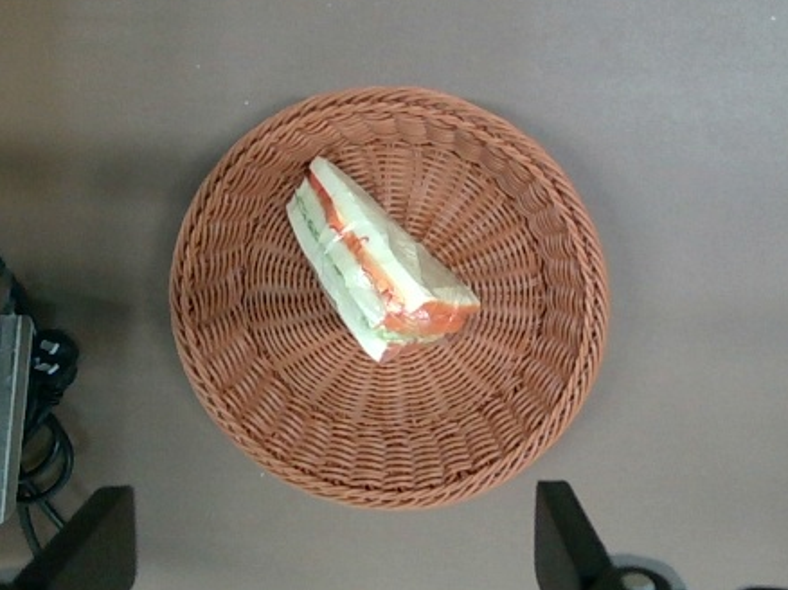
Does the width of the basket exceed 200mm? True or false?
true
